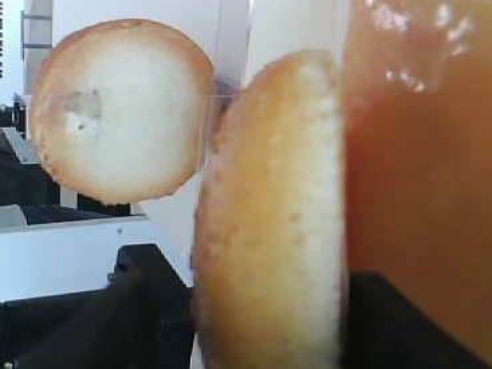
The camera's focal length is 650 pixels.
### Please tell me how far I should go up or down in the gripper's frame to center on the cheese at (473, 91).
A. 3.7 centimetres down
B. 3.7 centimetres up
B

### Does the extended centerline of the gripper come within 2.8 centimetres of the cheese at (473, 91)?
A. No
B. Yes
A

